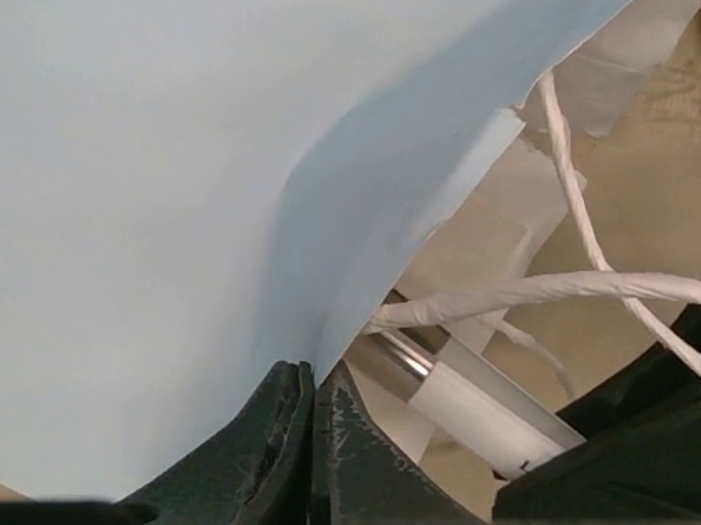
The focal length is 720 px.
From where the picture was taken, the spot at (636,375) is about 26 centimeters away.
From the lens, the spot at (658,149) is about 43 centimeters away.
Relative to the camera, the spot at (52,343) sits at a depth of 22 centimeters.
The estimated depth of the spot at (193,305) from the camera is 20 centimeters.
